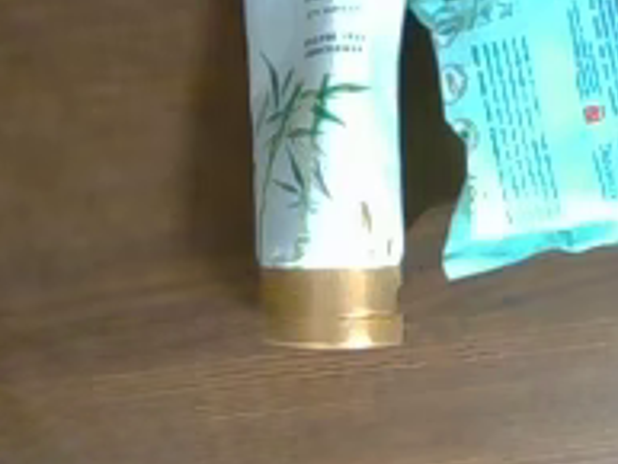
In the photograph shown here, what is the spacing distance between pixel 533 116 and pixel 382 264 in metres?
0.067

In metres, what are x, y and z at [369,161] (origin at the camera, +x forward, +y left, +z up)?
(0.325, -0.019, 0.022)

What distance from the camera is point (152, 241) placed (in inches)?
14.73

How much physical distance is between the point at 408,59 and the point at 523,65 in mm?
49

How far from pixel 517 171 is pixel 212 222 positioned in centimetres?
10.9

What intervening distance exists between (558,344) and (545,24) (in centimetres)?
11.9

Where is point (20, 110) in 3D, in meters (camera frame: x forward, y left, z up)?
(0.368, 0.102, 0.043)

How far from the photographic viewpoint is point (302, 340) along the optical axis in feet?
1.082

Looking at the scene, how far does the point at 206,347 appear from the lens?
0.379 m

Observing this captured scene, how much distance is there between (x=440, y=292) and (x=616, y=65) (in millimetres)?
102

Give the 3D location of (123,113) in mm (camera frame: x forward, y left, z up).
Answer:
(369, 66, 42)

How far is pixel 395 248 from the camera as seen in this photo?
1.089ft

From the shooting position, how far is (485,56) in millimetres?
335

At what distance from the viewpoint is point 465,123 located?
1.110ft

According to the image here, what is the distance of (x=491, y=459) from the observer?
38.5 cm

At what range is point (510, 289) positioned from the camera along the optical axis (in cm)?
37.8

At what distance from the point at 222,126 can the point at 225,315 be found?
0.223 feet

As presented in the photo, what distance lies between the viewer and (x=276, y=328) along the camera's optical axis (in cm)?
33.6
